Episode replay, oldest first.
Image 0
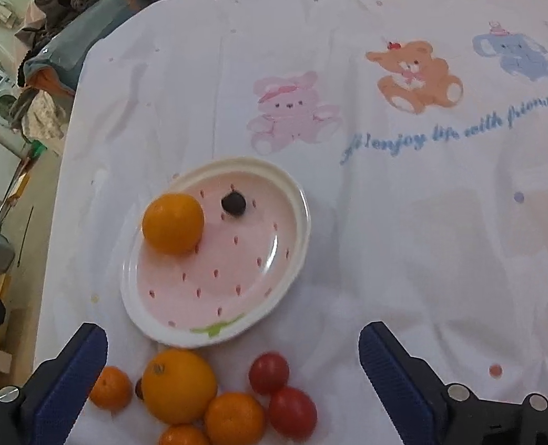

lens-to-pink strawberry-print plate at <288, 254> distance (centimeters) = 27
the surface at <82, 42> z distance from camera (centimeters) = 48
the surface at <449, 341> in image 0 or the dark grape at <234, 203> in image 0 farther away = dark grape at <234, 203> in image 0
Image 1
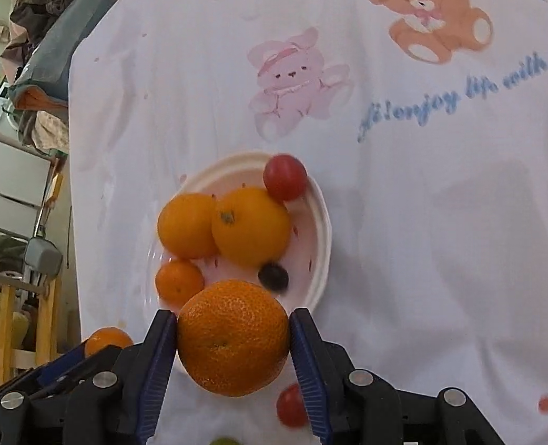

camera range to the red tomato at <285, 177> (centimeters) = 23
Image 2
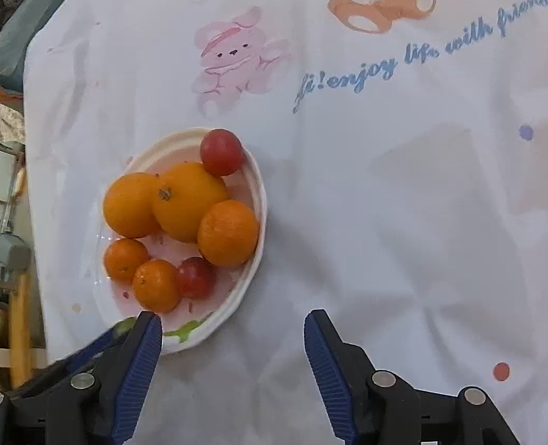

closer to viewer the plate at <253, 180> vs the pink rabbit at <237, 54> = plate
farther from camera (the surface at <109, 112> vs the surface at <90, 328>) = surface at <109, 112>
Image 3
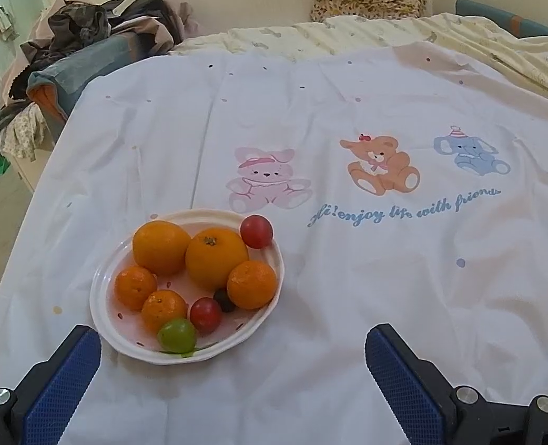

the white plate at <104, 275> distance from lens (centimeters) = 31
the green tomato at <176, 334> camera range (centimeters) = 24
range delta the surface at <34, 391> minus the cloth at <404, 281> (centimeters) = -23
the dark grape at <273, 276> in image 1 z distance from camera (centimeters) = 24
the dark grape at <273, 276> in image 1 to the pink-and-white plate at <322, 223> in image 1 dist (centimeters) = 5
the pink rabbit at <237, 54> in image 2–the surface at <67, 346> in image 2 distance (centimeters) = 36
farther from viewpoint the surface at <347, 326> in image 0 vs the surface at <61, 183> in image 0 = surface at <61, 183> in image 0
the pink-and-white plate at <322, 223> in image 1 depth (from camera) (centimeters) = 22
